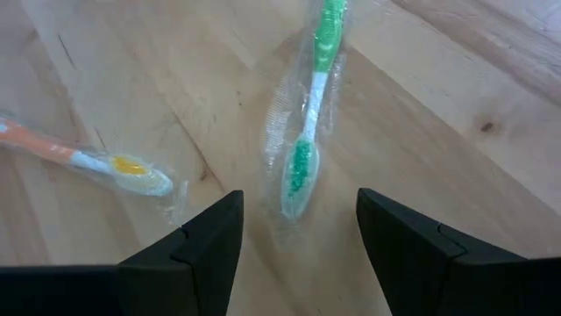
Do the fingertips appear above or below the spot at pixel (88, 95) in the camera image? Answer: Below
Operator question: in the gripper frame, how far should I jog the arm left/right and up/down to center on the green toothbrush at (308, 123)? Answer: Right 0.3cm, up 2.4cm
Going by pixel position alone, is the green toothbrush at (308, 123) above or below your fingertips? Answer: Above
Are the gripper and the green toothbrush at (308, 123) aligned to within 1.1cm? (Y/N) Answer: N
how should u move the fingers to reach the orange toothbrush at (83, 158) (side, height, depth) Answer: Left 11.5cm, up 0.2cm, forward 4.4cm
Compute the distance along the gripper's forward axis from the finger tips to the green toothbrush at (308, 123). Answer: Around 3.1cm
